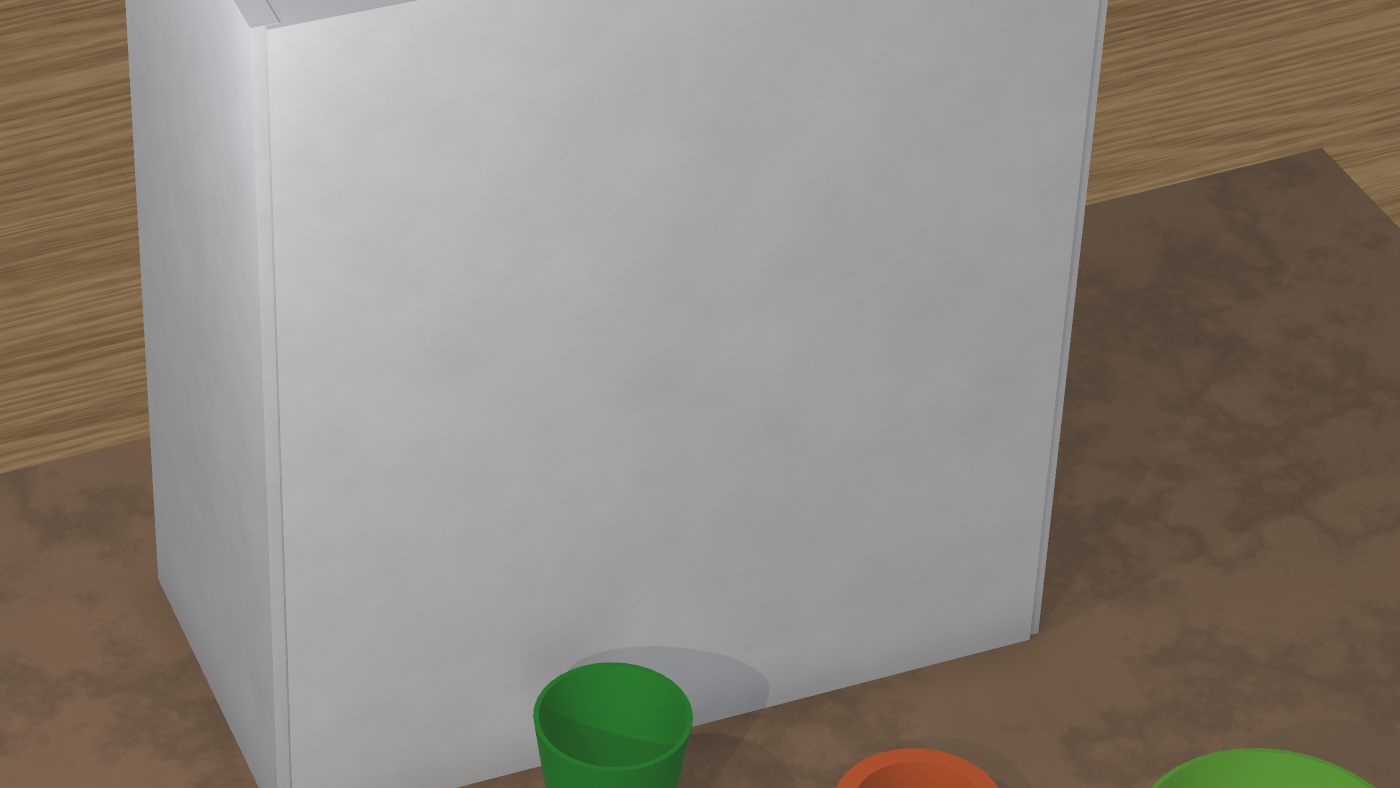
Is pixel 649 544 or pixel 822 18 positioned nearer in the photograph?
pixel 822 18

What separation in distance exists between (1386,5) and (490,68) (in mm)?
2610

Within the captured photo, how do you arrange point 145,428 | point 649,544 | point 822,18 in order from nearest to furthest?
1. point 822,18
2. point 649,544
3. point 145,428

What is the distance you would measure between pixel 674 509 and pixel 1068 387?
0.459 m

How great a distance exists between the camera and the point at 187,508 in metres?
2.499

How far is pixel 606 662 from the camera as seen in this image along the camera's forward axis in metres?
2.430

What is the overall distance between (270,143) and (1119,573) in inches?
28.46

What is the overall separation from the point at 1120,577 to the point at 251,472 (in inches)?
23.66

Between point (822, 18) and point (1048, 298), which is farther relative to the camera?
point (1048, 298)

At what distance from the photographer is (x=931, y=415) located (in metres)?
2.459

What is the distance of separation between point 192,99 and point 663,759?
1.455 ft

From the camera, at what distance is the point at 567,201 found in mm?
2260

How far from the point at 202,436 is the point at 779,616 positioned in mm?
352

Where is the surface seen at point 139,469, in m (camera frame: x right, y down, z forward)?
(-0.350, 0.047, 2.703)

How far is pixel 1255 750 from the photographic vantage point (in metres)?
2.454

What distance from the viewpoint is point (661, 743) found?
8.000ft

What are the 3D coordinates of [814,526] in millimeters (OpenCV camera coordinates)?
(65, 76, 2475)

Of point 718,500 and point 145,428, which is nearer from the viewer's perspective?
point 718,500

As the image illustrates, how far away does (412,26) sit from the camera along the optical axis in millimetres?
2153

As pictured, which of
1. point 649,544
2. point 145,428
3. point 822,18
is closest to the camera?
point 822,18

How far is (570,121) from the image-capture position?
2229 mm

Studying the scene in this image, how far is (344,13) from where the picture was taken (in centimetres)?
213.3

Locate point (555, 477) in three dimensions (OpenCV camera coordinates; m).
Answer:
(-0.079, 0.046, 2.373)
